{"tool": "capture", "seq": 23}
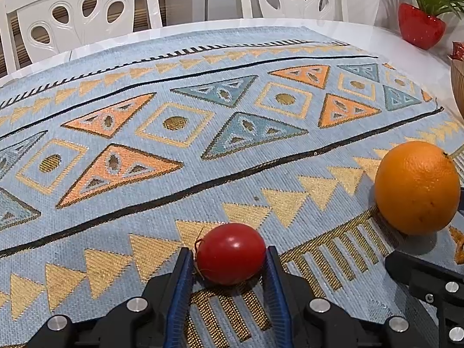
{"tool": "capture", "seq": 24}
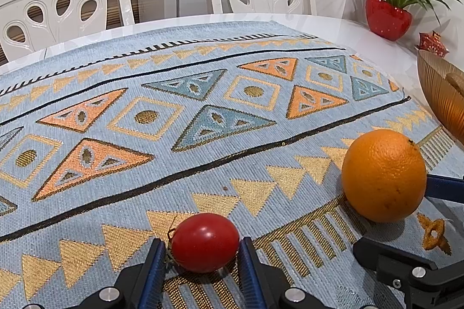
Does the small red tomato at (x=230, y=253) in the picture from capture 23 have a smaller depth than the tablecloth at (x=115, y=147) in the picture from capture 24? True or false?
true
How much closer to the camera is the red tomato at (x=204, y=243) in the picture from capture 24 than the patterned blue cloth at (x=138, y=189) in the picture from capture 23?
0.047 m
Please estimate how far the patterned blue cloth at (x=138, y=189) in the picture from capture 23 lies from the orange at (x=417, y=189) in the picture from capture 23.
0.159 m
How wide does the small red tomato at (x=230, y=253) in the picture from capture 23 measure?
0.031 m
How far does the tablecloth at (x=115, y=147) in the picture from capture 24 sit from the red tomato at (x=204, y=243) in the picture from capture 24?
0.104 m
